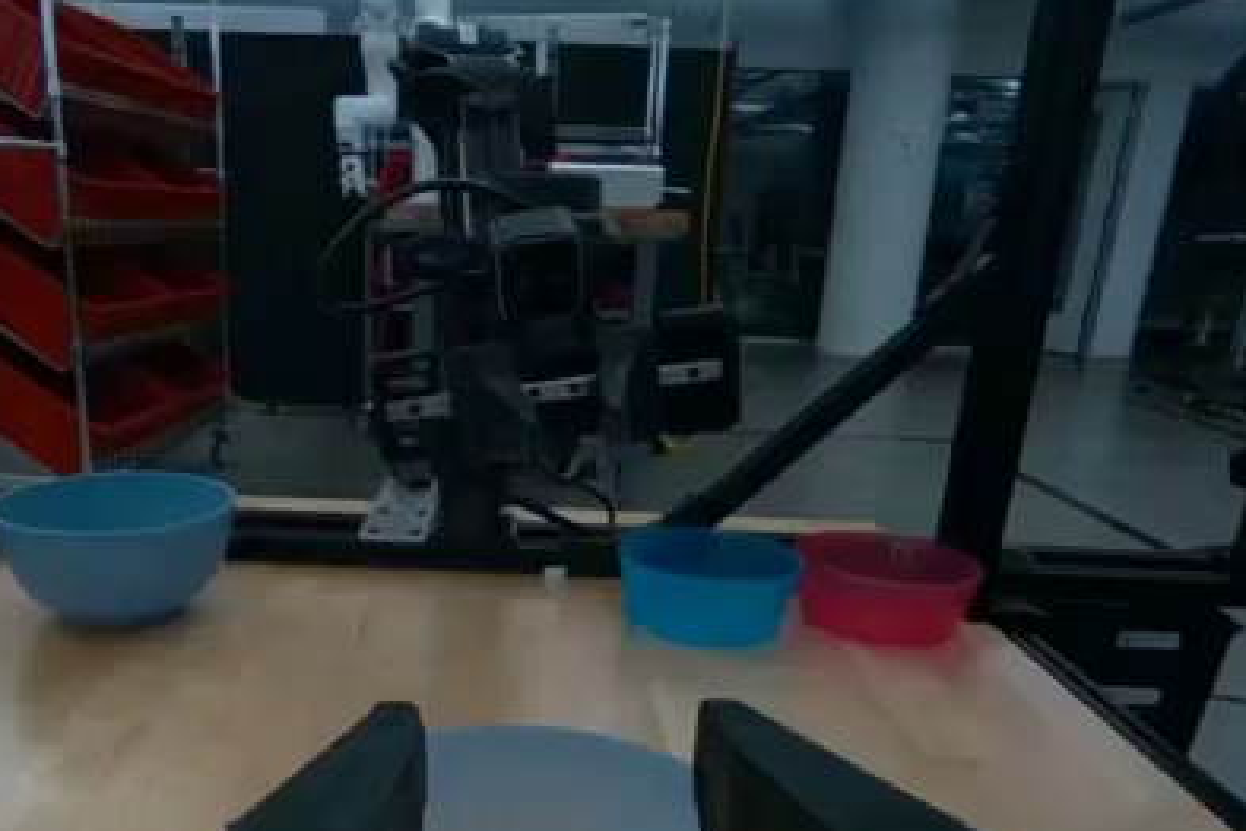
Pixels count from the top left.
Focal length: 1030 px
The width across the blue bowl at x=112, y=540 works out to thirteen centimetres.
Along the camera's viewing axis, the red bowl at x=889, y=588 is sixty-four centimetres out.
